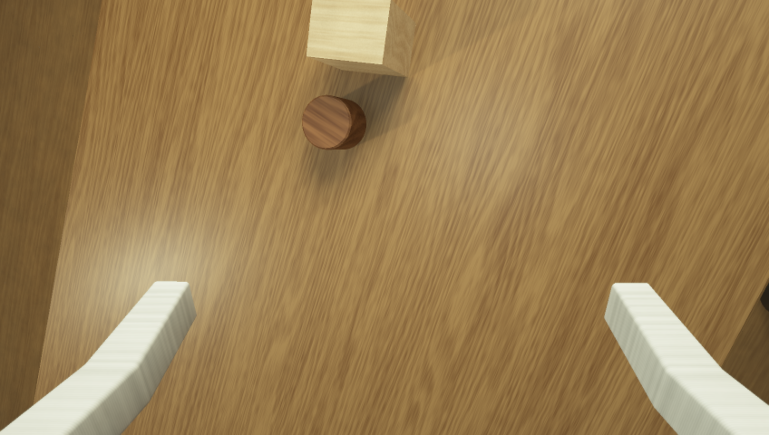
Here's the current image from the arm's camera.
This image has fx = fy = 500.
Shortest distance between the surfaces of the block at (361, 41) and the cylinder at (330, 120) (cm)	2.0 centimetres
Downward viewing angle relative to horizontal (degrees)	70 degrees
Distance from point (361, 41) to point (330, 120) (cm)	5.9 centimetres
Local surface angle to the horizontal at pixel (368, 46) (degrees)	0 degrees
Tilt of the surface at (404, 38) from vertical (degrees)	0 degrees
